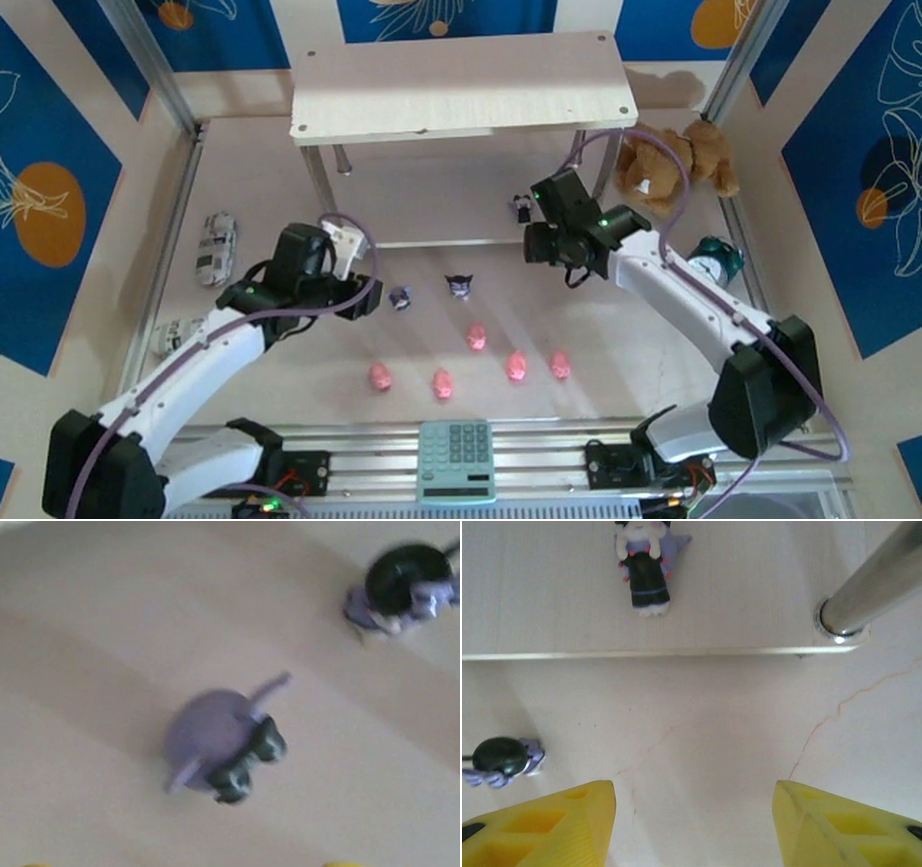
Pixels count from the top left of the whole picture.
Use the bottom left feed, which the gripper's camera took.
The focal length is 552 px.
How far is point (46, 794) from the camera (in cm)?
21.3
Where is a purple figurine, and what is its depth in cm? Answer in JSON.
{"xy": [220, 746], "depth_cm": 17.9}
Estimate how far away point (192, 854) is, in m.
0.218
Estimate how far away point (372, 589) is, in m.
0.229
